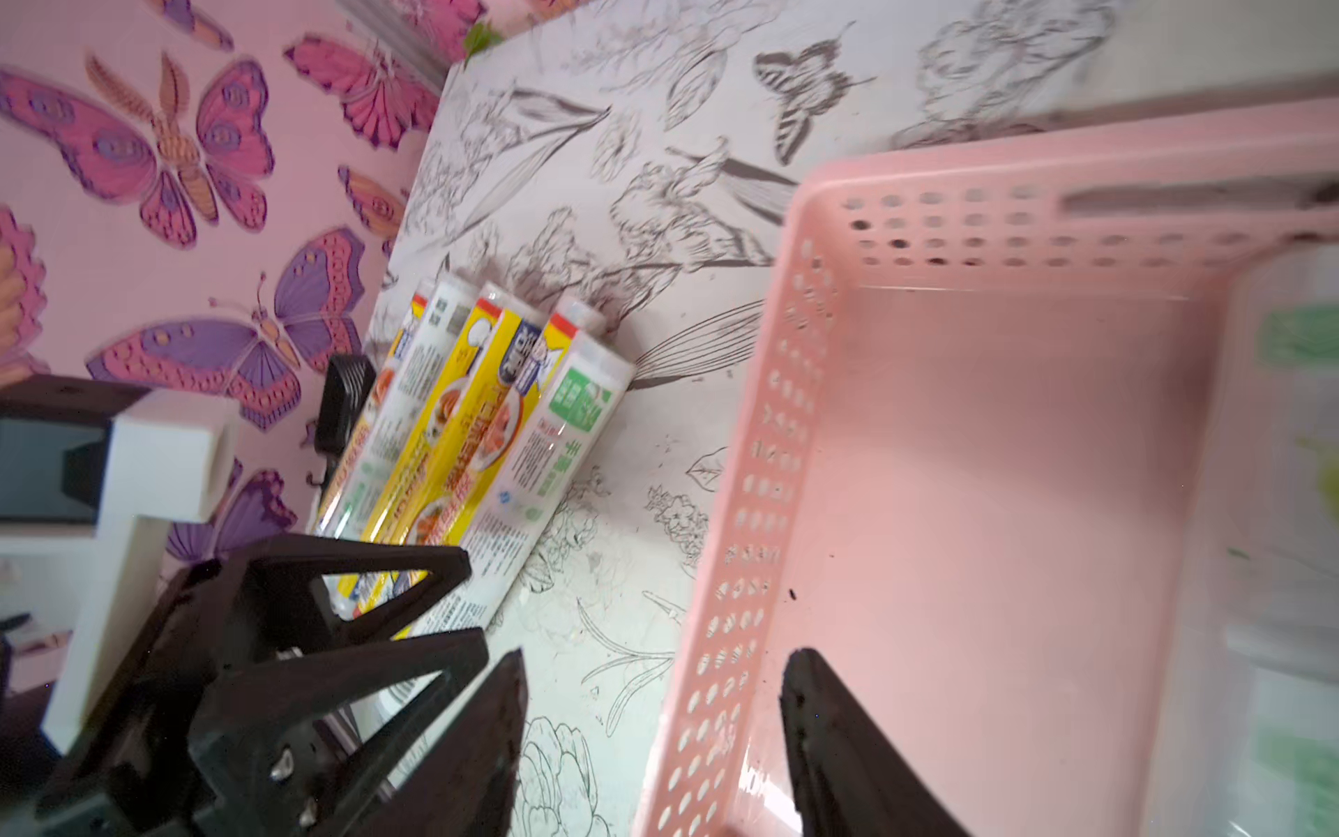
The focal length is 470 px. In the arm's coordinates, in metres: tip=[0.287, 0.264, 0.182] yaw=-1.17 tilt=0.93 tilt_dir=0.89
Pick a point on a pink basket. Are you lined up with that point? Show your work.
Pink basket: at (955, 498)
Going straight down, the gripper lands at: (846, 622)
Error right in the picture ~ 0.055 m
Error up in the picture ~ 0.052 m
Picture right, in the arm's axes = (cos(yaw), sin(yaw)) = (cos(-1.17), sin(-1.17)) = (0.390, -0.921)
Picture up, in the arm's axes = (-sin(yaw), cos(yaw)) = (0.921, 0.390)
Move = error right * picture right + error up * picture up = 0.055 * (0.390, -0.921) + 0.052 * (0.921, 0.390) = (0.069, -0.030) m
Target = tip + move = (0.287, 0.264) + (0.069, -0.030) = (0.356, 0.234) m
Distance to move = sqrt(0.069**2 + (-0.030)**2) = 0.075 m
Lined up (within 0.02 m)? 0.075 >= 0.02, so no
